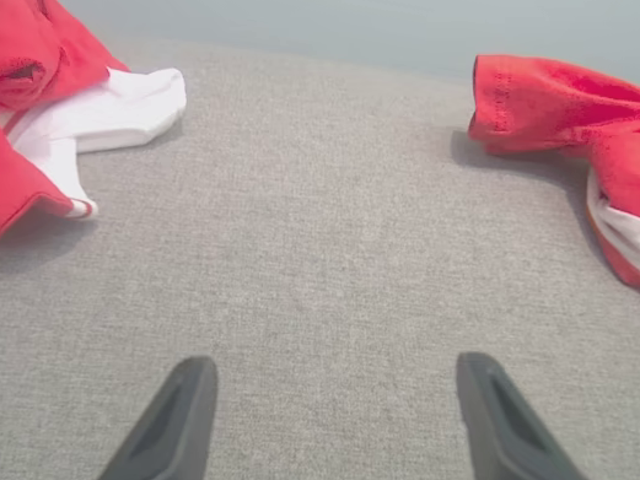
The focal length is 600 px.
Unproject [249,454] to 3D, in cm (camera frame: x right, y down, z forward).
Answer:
(-2.3, 6.9, 18.9)

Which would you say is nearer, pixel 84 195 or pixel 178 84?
pixel 84 195

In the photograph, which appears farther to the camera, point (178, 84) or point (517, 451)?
point (178, 84)

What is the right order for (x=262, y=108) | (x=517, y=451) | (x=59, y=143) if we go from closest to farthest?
(x=517, y=451)
(x=59, y=143)
(x=262, y=108)

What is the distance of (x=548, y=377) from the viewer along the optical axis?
226 mm

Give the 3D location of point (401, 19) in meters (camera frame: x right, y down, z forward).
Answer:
(0.101, -0.269, 0.785)

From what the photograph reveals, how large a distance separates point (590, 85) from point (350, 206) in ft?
0.49

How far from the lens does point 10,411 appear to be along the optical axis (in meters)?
0.19

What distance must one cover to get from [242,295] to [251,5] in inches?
24.57

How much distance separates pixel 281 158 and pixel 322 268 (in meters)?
0.09

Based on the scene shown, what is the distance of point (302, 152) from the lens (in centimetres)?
33.6

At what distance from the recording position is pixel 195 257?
0.831ft

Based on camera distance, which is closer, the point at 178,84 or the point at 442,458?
the point at 442,458

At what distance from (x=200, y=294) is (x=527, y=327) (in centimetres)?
13.3

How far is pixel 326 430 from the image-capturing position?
19.8 cm

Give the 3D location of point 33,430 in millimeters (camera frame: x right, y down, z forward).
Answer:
(-90, 60, 187)

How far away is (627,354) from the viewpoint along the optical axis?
0.24 m

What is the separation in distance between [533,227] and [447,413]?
130 millimetres

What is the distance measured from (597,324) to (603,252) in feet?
0.17

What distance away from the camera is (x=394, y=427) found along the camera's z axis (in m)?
0.20

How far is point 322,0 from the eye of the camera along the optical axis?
77.7 cm

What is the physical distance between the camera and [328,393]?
20.9 centimetres

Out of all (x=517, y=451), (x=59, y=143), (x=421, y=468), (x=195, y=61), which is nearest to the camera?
(x=517, y=451)
